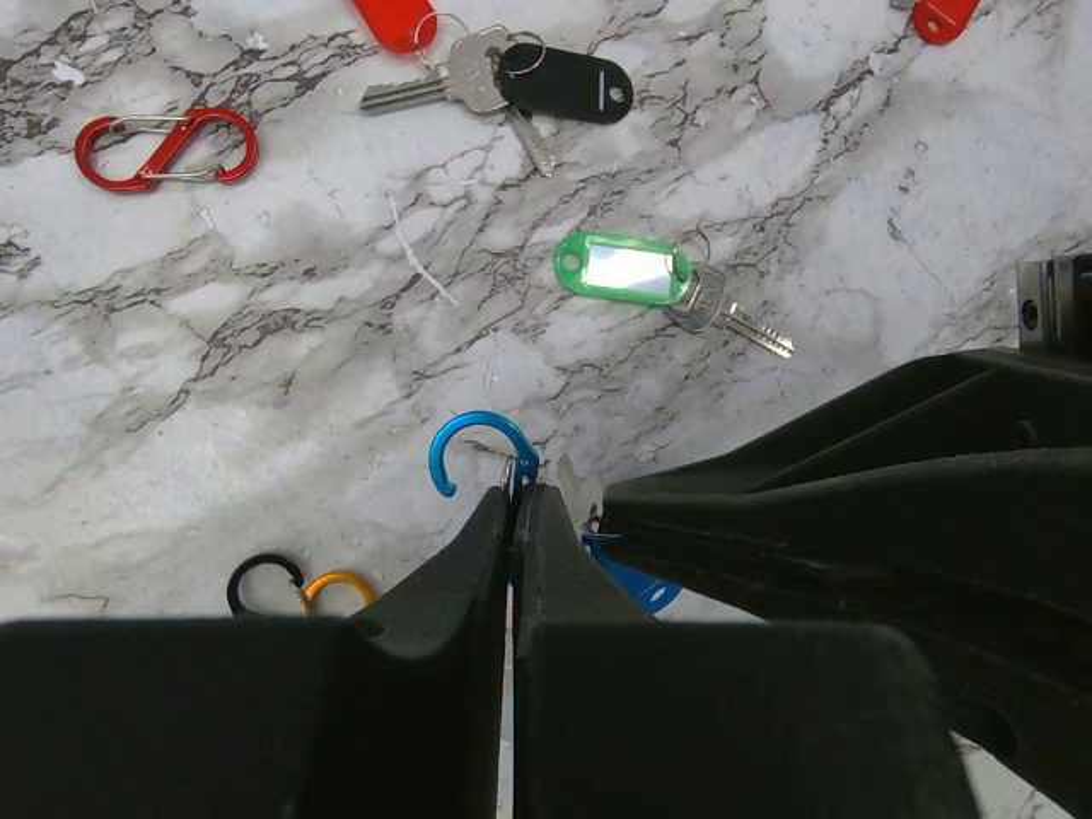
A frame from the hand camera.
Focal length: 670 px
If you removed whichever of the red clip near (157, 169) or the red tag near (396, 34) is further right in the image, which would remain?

the red clip

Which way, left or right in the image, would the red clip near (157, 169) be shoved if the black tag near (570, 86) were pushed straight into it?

left

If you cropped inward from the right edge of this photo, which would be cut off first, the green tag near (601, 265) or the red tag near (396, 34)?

the green tag

